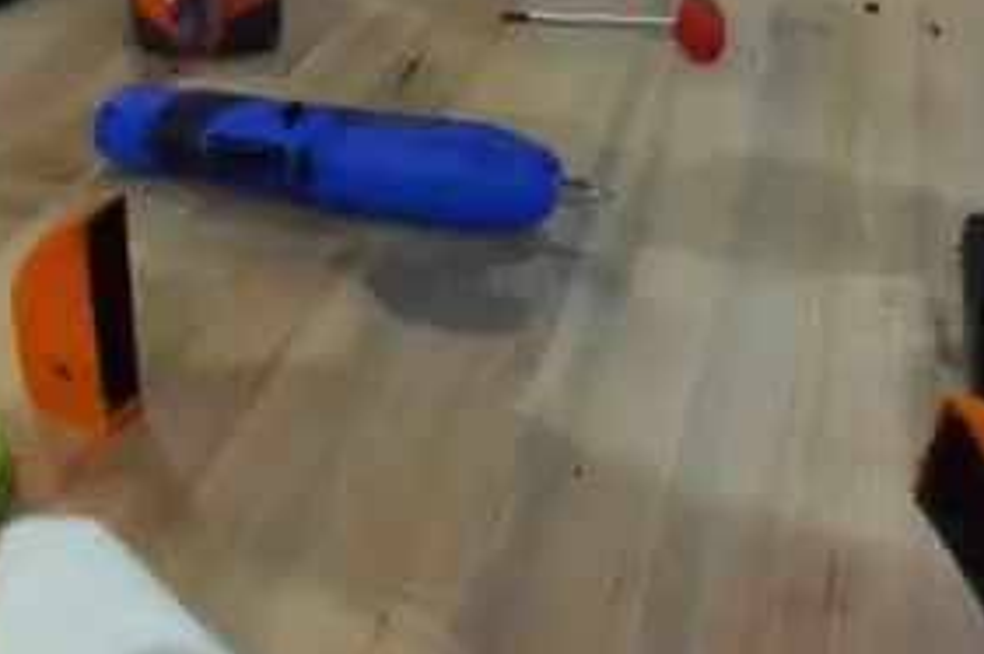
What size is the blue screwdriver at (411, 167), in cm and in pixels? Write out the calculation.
Real span ≈ 23.1 cm
Edge pixels: (95, 123), (602, 195)
Apparent span = √((602 - 95)² + (195 - 123)²) = 512 px
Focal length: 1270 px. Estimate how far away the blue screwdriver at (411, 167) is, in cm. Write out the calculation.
Depth = focal length · real span / apparent span = 1270 · 23.1 / 512 = 57.3 cm
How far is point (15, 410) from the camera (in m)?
0.447
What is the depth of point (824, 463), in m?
0.440
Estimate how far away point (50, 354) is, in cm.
42.4
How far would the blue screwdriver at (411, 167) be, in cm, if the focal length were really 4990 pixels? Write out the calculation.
Depth = focal length · real span / apparent span = 4990 · 23.1 / 512 = 225.1 cm
